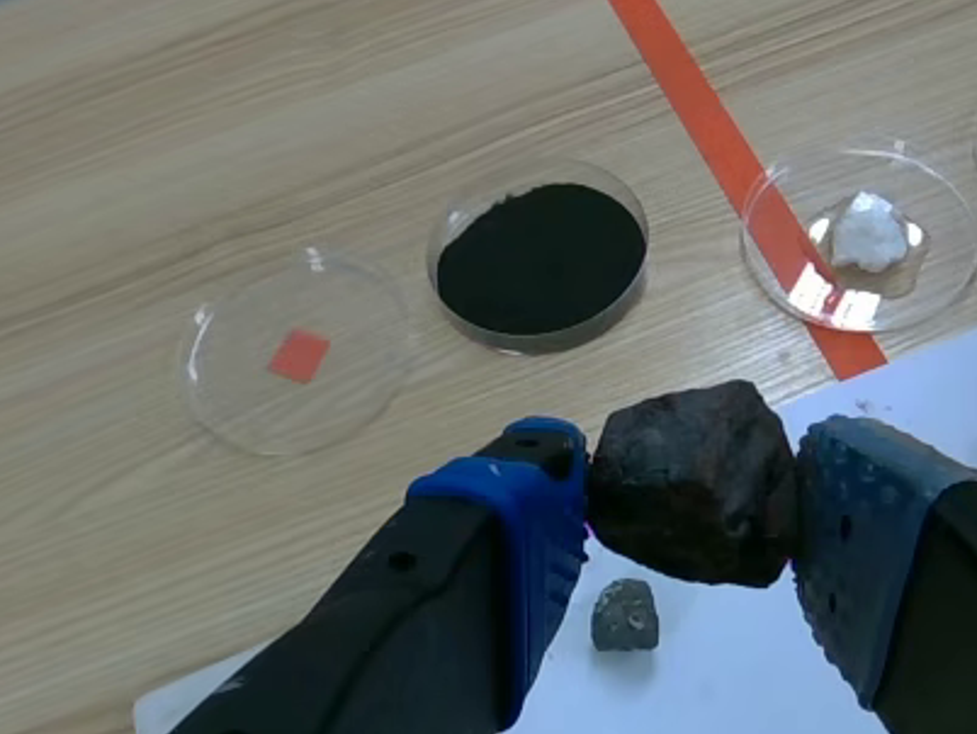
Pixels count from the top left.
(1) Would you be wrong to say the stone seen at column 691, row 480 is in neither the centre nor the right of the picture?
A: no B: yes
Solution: B
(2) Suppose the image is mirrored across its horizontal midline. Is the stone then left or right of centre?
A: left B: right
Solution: B
